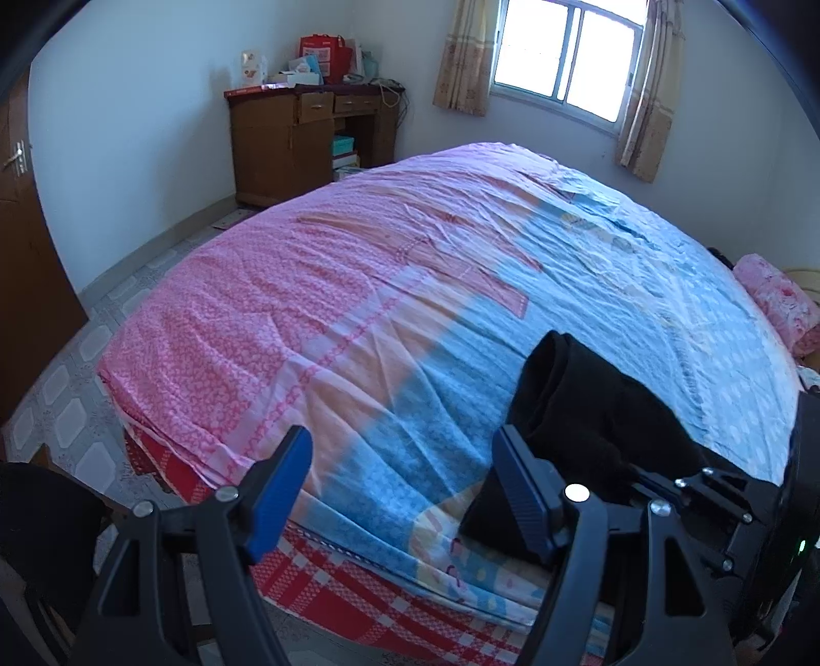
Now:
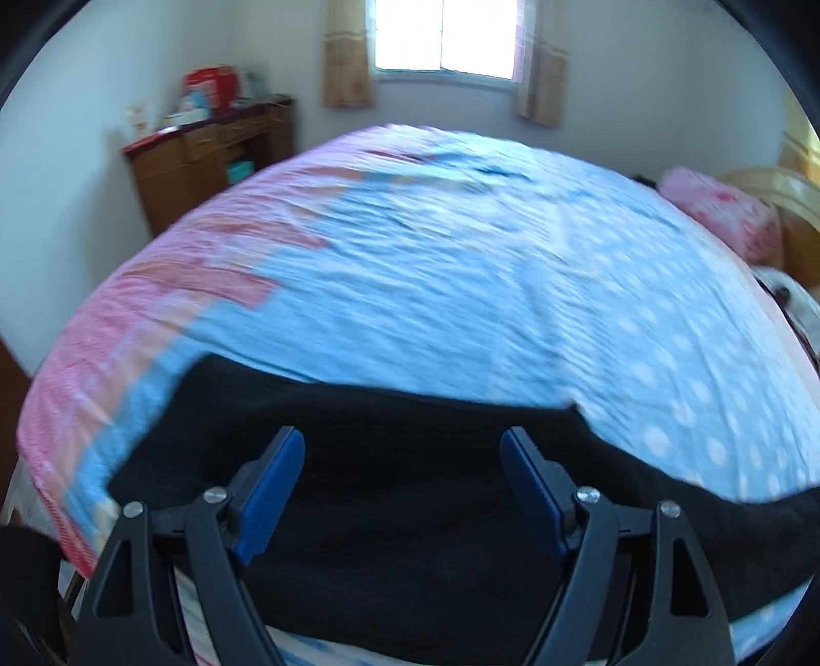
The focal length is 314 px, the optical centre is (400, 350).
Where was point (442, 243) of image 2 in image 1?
[619, 295]
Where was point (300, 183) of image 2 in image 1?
[488, 190]
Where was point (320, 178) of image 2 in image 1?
[500, 191]
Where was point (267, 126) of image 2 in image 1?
[375, 108]
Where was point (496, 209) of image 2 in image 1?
[640, 270]
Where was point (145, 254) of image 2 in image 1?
[329, 206]
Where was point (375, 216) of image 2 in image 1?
[564, 251]
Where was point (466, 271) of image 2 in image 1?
[643, 328]
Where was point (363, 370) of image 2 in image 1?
hidden
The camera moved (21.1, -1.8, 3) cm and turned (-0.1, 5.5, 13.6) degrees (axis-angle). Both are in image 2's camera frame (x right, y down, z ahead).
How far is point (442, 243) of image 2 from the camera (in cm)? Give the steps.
Match in image 1: (619, 295)
Lens distortion: too large to triangulate
Estimated depth ≈ 37.9 cm
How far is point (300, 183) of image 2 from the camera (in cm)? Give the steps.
Match in image 1: (488, 190)
Lens distortion: too large to triangulate
Estimated depth ≈ 47.2 cm
